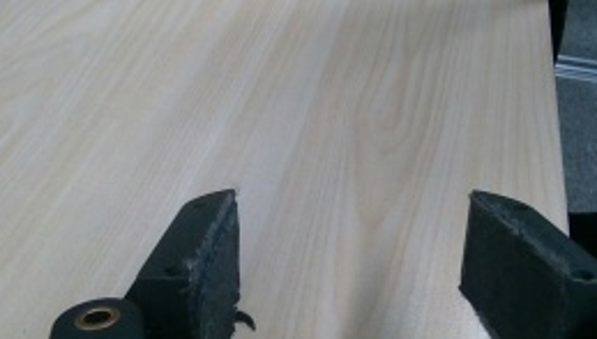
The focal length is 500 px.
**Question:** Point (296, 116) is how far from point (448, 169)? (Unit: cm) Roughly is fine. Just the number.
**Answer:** 7

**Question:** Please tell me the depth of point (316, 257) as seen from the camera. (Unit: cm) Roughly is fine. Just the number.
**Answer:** 17

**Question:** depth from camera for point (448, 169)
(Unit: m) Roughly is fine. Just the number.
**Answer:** 0.20

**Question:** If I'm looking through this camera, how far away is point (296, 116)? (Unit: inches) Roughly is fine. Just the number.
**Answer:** 9

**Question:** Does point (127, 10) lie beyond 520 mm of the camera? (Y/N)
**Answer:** N

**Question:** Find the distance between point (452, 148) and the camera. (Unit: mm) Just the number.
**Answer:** 206

